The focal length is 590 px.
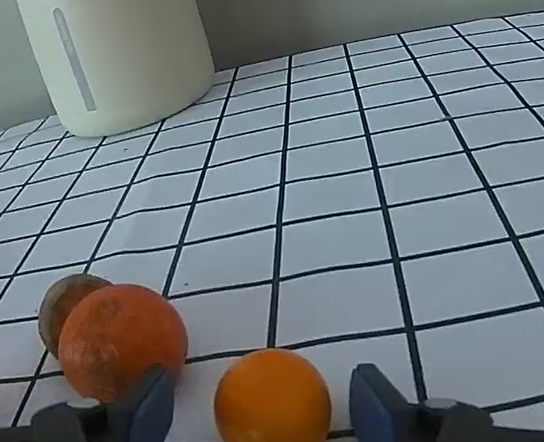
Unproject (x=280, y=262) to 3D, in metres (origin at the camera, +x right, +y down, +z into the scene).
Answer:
(0.003, 0.017, 0.246)

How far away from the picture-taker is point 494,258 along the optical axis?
21.3 cm

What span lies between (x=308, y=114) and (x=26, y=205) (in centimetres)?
19.2

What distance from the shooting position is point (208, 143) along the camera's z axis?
38.0cm

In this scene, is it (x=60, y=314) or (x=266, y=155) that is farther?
(x=266, y=155)

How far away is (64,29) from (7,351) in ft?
0.81

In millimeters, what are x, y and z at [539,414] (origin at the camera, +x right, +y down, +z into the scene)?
(74, 53, 149)

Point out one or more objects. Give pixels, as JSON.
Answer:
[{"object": "brownish fruit", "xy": [70, 306]}]

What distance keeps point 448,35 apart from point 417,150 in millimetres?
207

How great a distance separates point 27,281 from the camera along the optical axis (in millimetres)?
285

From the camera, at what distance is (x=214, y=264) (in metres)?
0.26

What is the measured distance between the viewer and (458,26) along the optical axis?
0.48 m

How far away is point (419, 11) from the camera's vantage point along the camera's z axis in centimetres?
50.4

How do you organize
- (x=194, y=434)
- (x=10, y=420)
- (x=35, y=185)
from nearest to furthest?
(x=194, y=434) → (x=10, y=420) → (x=35, y=185)

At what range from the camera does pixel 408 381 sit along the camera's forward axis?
0.17 m

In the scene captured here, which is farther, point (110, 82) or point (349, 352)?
point (110, 82)

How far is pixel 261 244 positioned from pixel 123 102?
0.692ft

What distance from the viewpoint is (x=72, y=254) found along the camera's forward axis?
0.975 ft
